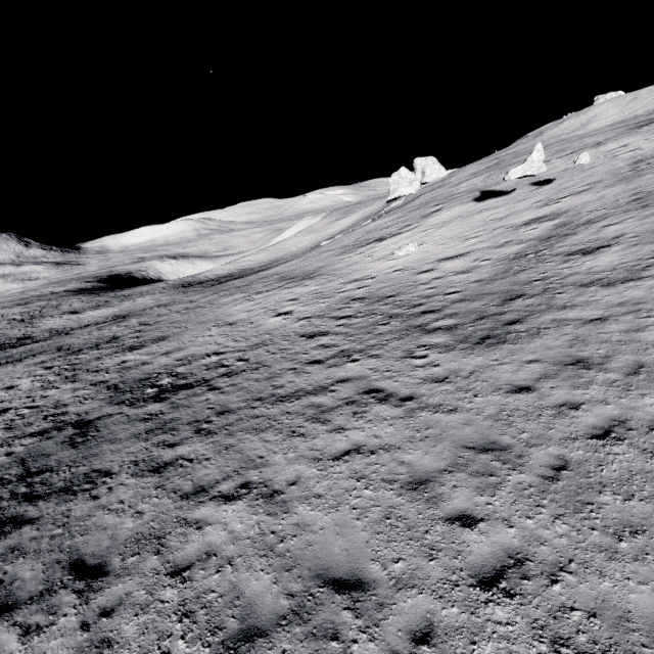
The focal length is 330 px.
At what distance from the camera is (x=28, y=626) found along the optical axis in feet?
20.9

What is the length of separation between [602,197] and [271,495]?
25.1 metres

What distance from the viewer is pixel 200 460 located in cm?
992

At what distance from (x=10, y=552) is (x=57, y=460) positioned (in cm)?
430

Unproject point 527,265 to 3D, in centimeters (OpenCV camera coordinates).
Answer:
(996, -307, 1622)

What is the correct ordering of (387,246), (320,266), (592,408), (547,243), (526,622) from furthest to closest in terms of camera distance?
(320,266) > (387,246) > (547,243) > (592,408) > (526,622)

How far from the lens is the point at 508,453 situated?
719 cm

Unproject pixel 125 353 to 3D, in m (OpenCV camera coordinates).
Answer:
(-15.07, 1.95, 24.42)

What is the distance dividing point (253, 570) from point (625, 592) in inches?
232

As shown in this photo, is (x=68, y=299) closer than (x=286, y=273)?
No

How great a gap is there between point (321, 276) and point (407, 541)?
81.7 feet

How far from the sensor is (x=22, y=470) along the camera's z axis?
12.0 m

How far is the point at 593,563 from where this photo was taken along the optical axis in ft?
16.2

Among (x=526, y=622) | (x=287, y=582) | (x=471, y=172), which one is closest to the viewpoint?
(x=526, y=622)

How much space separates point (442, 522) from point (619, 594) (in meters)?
2.48

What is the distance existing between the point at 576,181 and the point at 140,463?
33.1 m

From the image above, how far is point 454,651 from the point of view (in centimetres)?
446

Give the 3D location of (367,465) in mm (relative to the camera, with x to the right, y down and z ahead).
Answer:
(987, 3384, 7992)

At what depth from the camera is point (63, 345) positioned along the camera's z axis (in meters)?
32.8

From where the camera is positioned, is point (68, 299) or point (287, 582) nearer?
point (287, 582)

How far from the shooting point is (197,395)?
1425 cm

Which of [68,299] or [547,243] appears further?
[68,299]

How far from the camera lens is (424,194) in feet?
176
